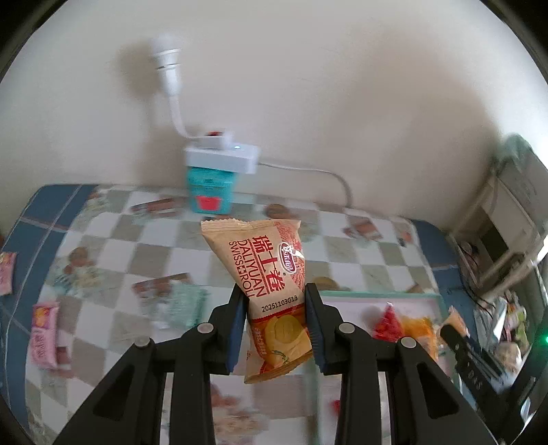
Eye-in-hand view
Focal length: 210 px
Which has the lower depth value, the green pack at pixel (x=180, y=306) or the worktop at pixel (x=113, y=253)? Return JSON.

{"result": "green pack"}

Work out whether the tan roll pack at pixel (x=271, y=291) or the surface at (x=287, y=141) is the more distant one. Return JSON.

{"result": "surface at (x=287, y=141)"}

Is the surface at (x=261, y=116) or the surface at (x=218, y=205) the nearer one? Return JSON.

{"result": "surface at (x=261, y=116)"}

